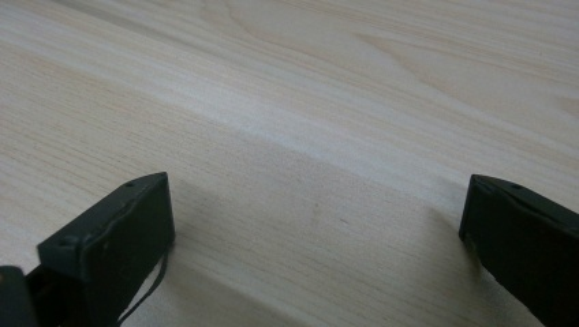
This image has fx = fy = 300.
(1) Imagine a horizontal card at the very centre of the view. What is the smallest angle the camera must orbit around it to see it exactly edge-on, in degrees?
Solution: 63°
